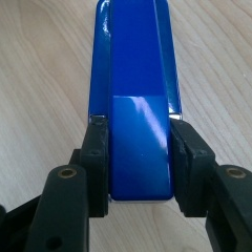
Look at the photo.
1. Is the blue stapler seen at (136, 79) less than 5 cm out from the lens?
No.
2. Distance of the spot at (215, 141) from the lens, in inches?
~6 in.
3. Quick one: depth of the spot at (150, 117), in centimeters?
~9 cm.
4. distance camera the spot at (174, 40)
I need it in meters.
~0.16 m.
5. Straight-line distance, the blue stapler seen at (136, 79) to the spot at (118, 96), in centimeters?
~1 cm.
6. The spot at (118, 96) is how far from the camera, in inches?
~4 in.
